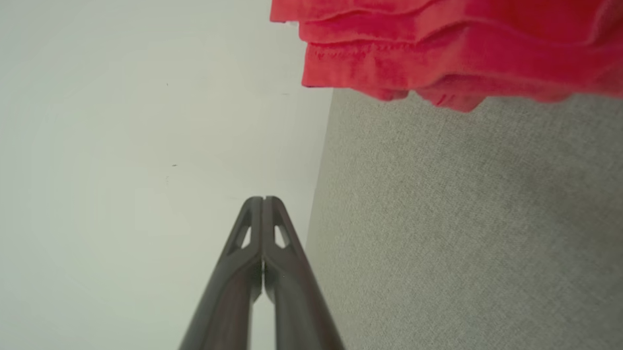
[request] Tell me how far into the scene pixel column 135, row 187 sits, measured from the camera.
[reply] Depth: 60.8 cm.
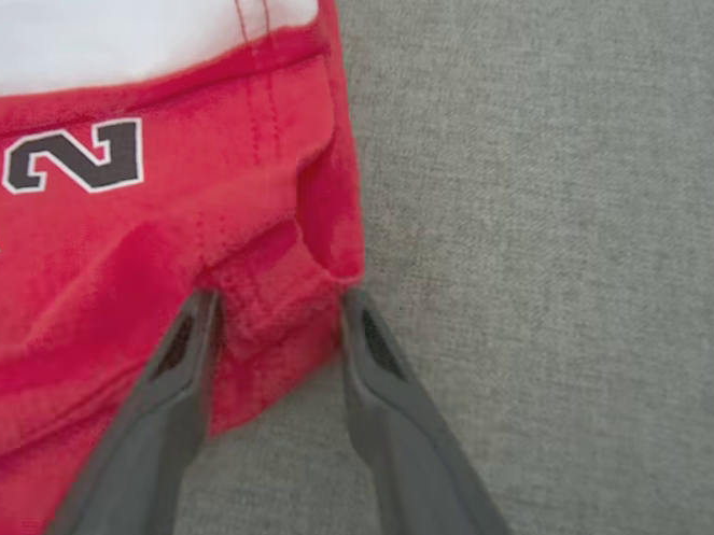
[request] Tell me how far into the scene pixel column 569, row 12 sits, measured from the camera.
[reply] Depth: 13.0 cm.
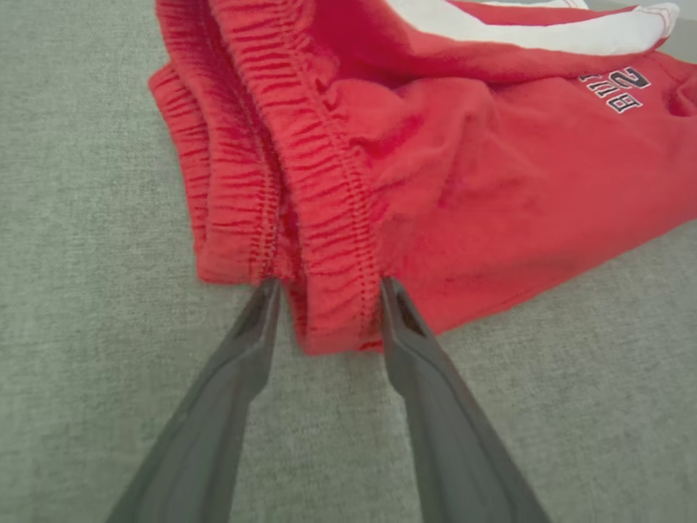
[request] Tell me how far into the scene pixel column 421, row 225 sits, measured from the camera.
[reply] Depth: 11.5 cm.
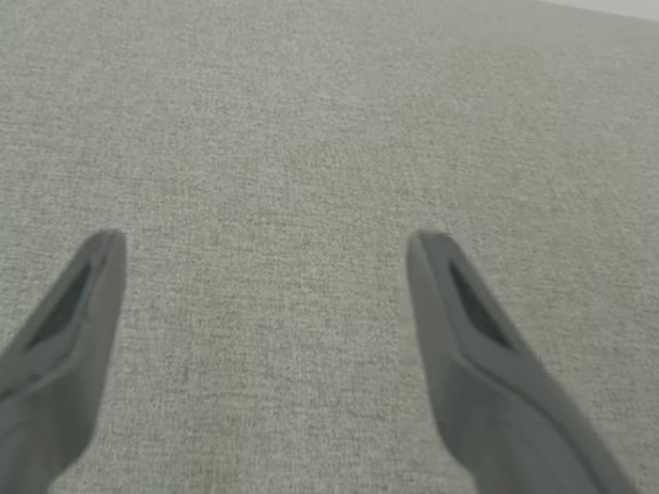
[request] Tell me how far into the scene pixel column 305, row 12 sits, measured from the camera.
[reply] Depth: 37.4 cm.
